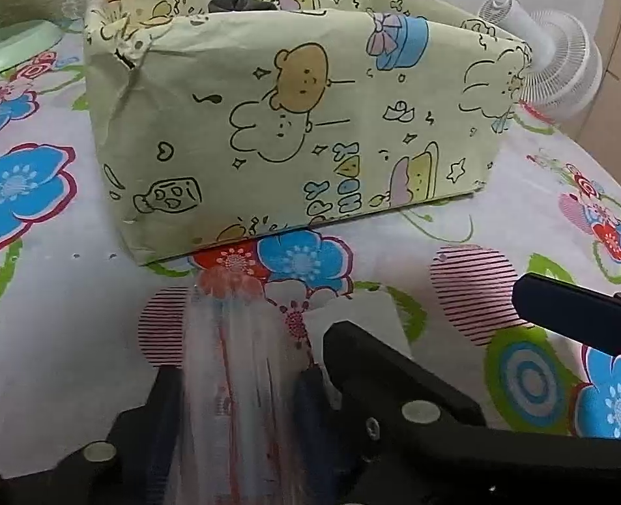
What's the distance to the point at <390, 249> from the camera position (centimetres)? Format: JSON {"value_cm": 18.6}
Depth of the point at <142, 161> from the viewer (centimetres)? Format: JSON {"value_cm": 11.4}
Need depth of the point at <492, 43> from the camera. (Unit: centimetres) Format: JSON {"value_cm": 14.5}
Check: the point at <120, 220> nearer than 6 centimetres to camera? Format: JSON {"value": false}
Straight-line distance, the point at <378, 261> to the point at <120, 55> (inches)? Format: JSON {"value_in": 5.3}
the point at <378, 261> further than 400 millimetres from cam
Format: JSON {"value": false}
